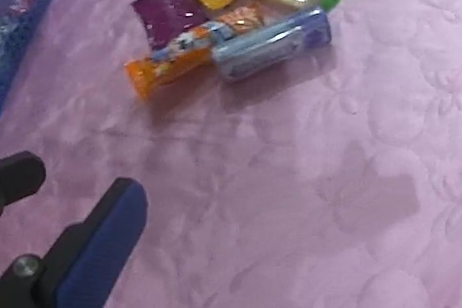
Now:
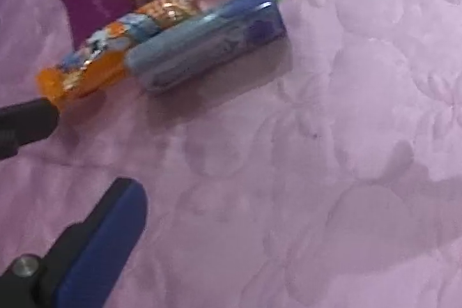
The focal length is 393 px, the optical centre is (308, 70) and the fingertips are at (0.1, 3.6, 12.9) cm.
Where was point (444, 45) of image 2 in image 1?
[446, 52]
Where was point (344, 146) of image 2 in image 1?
[375, 120]
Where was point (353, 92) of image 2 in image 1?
[380, 84]
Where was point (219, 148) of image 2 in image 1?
[282, 122]
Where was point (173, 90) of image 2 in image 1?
[245, 80]
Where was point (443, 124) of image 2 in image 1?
[445, 106]
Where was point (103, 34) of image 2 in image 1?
[189, 35]
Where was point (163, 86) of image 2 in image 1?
[237, 77]
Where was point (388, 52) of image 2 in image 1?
[405, 56]
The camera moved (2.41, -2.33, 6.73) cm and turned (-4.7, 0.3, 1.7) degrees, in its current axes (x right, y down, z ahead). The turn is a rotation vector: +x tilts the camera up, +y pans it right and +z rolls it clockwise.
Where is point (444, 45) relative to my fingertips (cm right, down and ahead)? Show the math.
Same point in image 1: (446, 52)
Lens distortion: small
With the camera's turn undone = (446, 52) rotated by (4.7, -0.3, -1.7) degrees = (444, 15)
Shift in y = 15 − 45 = -30 px
Pixels from centre = 15 − 70 = -55 px
Depth = (focal length × move down − pixels from centre × move ahead) / shift = (393 × (-2.33) − (-55) × 6.73) / (-30) = (-915.69 − (-370.15)) / (-30) = -545.54 / (-30) = 18.2 cm
Right of the camera ≈ 6.6 cm
Down from the camera ≈ -1.2 cm
From the fingertips = (right, down, depth) − fingertips = (6.6, -1.2, 18.2) − (0.1, 3.6, 12.9) = (6.5, -4.8, 5.3) cm
If I closed now, would that point be between the fingertips? no
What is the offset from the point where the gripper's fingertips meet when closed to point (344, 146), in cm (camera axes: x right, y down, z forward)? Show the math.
Same point in image 1: (375, 120)
Lens distortion: small
With the camera's turn undone = (375, 120) rotated by (4.7, -0.3, -1.7) degrees = (373, 86)
Shift in y = 86 − 146 = -60 px
Pixels from centre = 86 − 70 = 16 px
Depth = (focal length × move down − pixels from centre × move ahead) / shift = (393 × (-2.33) − 16 × 6.73) / (-60) = (-915.69 − 107.68) / (-60) = -1023.37 / (-60) = 17.1 cm
Right of the camera = (x − centre x) × depth / focal length = (344 − 308) × 17.1 / 393 = 1.6 cm
Down from the camera = (y − centre y) × depth / focal length = (146 − 70) × 17.1 / 393 = 3.3 cm
From the fingertips = (right, down, depth) − fingertips = (1.6, 3.3, 17.1) − (0.1, 3.6, 12.9) = (1.5, -0.3, 4.2) cm
If I closed now, would that point be between the fingertips? no
